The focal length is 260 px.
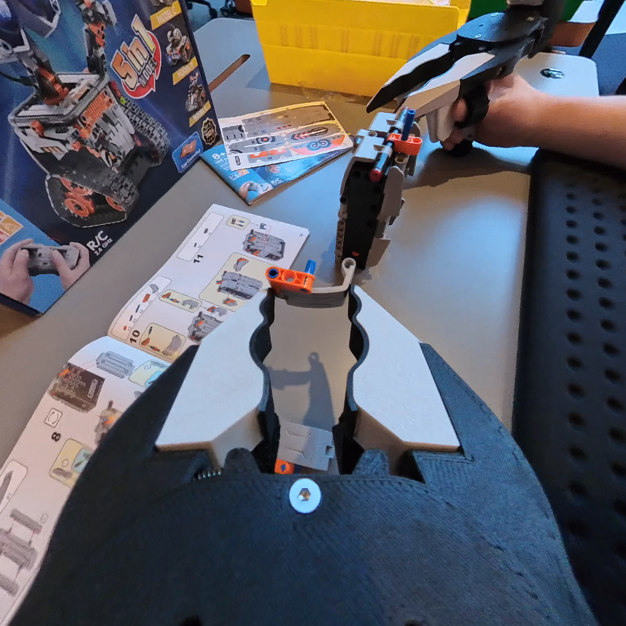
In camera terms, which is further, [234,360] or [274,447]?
[274,447]

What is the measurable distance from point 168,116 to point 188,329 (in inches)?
9.71

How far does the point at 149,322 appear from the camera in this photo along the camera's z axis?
238 millimetres

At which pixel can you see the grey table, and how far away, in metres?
(457, 237), 0.282 metres

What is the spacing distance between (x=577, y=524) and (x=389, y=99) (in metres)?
0.38

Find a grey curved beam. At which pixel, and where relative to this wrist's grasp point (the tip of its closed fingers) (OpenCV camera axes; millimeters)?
[325,293], offset (7, 4, -21)

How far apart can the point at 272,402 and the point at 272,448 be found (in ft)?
0.10

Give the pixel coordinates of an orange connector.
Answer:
(289, 279)

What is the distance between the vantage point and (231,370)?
0.272 ft

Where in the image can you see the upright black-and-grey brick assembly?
(367, 206)

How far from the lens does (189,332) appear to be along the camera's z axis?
0.23 m

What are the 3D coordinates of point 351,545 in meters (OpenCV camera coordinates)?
(0.007, 0.039, 0.044)

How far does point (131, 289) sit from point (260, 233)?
0.14m

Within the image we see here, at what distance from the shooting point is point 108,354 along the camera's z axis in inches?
8.65

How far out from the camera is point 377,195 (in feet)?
0.62

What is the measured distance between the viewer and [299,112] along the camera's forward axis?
398 mm

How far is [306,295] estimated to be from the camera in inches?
5.26

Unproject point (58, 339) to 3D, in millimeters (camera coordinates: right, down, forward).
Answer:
(-235, 25, 242)

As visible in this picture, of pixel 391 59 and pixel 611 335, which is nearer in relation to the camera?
pixel 611 335

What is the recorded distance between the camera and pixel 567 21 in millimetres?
466

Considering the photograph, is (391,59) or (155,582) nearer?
(155,582)
